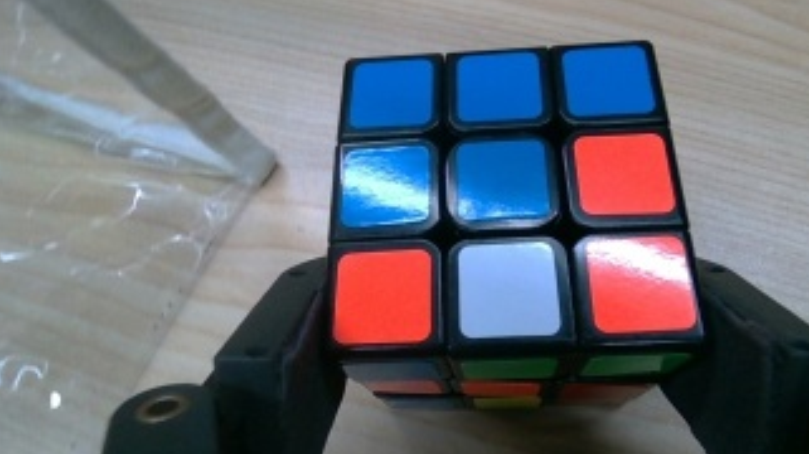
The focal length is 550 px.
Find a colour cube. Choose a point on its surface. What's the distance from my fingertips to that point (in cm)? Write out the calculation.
Where the fingertips would meet: at (495, 294), depth ≈ 11.2 cm
Colour cube: at (515, 296), depth ≈ 7.3 cm
Ahead = object depth - fingertip depth = 7.3 - 11.2 = -3.9 cm
Right of the fingertips ≈ -0.1 cm
Down from the fingertips ≈ -0.3 cm
Straight-line distance = √(ahead² + right² + down²) = √((-3.9)² + (-0.1)² + (-0.3)²) = 3.9 cm
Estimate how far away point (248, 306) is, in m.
0.144
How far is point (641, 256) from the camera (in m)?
0.074
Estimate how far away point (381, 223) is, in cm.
7.9
